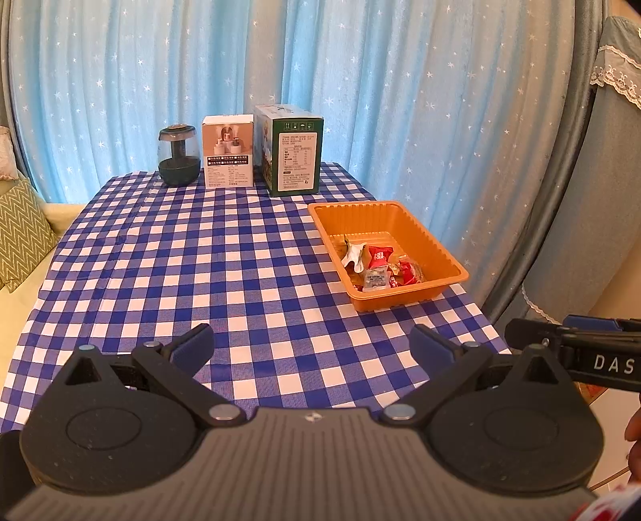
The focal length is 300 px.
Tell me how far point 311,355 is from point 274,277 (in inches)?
6.61

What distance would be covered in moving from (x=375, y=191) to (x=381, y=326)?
0.787m

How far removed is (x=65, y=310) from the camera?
1.232 feet

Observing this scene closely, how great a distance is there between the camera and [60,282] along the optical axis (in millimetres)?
421

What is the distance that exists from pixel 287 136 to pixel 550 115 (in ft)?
3.396

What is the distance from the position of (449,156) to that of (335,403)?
1000 mm

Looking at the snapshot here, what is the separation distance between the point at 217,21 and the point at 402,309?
1.028 m

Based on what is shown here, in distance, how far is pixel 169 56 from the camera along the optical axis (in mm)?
784

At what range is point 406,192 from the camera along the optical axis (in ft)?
3.626

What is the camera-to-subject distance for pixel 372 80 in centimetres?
90.4

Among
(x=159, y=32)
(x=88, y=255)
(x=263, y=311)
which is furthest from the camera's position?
(x=159, y=32)

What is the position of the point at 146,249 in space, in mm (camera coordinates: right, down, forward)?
(-331, -9, 534)

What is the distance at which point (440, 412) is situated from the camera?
0.057 meters

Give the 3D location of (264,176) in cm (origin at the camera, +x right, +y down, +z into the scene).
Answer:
(-13.2, -21.0, 79.4)

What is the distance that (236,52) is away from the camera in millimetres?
853

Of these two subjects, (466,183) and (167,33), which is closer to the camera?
(167,33)

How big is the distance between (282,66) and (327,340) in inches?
32.27

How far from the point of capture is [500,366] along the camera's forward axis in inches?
2.95

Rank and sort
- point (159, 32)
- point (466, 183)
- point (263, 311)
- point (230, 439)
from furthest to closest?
1. point (466, 183)
2. point (159, 32)
3. point (263, 311)
4. point (230, 439)

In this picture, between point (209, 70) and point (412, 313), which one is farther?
point (209, 70)

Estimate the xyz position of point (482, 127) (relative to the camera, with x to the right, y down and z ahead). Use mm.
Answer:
(656, -488, 948)

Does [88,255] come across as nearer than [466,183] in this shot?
Yes

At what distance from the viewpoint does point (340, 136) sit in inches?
38.17
